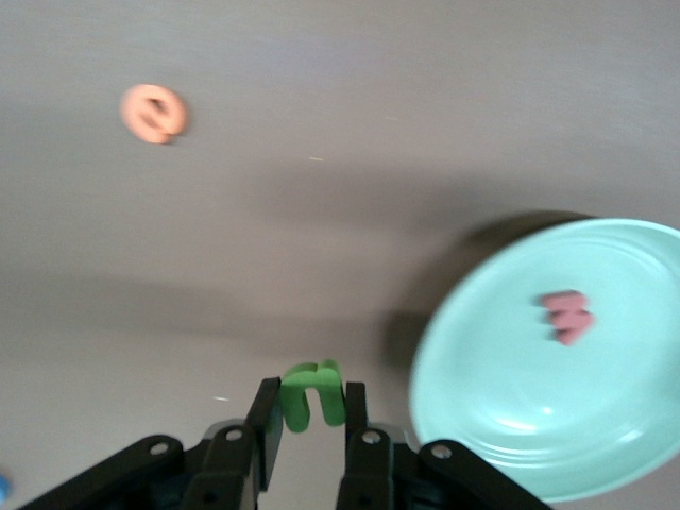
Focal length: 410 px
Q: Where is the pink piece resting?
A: It is on the round turquoise dish.
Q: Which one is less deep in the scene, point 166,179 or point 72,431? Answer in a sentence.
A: That would be point 166,179.
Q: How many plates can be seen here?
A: One
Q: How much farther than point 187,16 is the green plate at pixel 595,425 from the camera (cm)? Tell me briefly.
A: 9 centimeters farther.
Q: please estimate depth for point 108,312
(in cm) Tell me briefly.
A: Roughly 24 centimeters.
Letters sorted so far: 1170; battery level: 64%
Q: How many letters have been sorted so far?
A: 1170 letters
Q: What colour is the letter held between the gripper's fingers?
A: Green
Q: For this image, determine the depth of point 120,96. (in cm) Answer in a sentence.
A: Its depth is about 20 centimeters.
